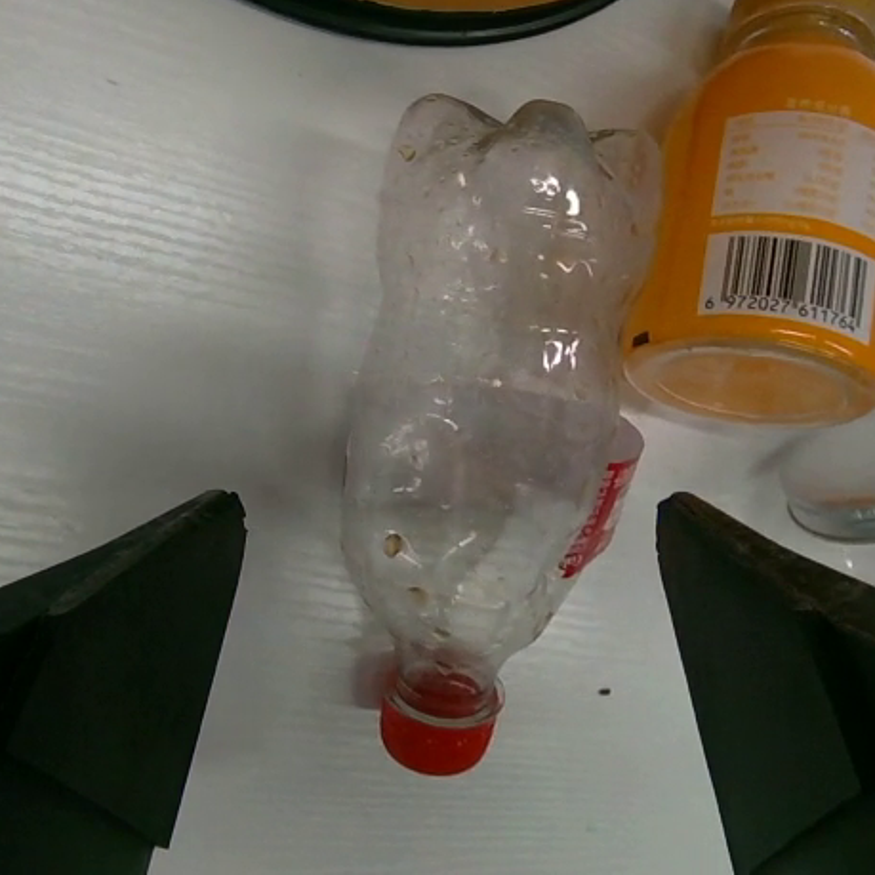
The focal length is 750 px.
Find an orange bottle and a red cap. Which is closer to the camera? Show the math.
Orange bottle: at (790, 210), depth ≈ 16.1 cm
Red cap: at (437, 738), depth ≈ 18.2 cm
Comparison: 16.1 < 18.2
Closer: orange bottle
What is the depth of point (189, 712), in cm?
12.4
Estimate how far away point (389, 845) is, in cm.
21.2
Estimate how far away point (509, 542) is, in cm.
15.9
